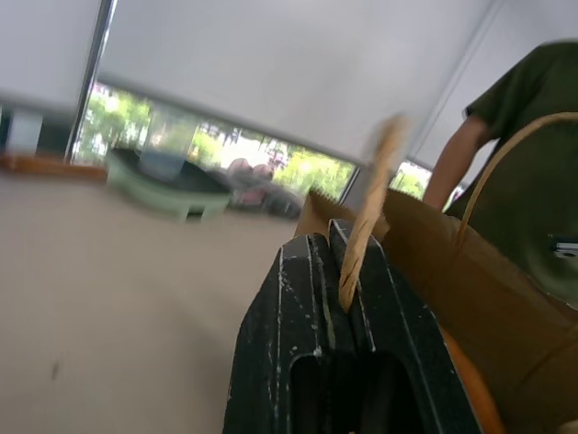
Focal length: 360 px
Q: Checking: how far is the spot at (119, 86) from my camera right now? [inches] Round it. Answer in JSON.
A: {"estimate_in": 26}
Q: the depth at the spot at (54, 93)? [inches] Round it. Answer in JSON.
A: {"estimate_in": 24}
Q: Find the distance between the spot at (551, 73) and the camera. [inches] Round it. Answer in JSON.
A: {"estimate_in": 32}
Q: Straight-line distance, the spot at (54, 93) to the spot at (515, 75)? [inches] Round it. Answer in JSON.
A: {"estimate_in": 38}
